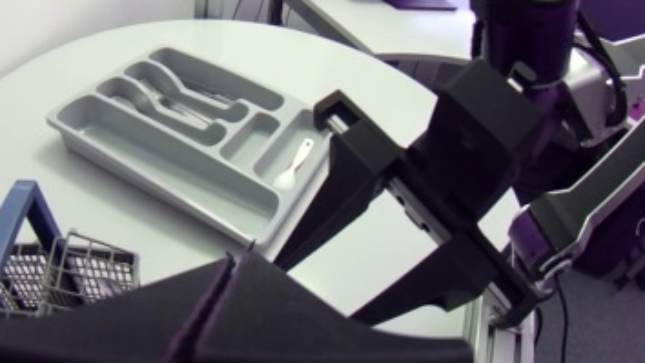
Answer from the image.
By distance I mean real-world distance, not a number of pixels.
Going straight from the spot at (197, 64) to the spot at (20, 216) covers 52.9 centimetres.
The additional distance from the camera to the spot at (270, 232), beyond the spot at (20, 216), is 26.8 centimetres.
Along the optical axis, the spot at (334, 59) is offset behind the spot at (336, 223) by 68.8 centimetres.
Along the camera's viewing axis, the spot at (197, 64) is 67.8 centimetres out.
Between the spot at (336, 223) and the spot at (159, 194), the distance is 35.3 centimetres.
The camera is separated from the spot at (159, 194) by 49.1 centimetres.
